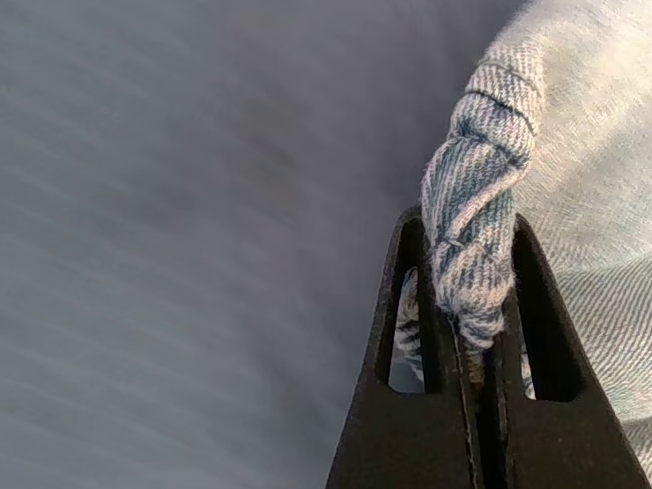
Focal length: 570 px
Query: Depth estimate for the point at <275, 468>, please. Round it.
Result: 13 cm
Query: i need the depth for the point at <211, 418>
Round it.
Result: 13 cm
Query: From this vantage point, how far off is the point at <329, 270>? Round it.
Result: 14 cm
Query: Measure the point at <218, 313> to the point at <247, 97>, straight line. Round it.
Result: 5 cm
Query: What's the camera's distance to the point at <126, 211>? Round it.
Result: 13 cm
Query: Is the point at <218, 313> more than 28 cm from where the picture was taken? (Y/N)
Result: N
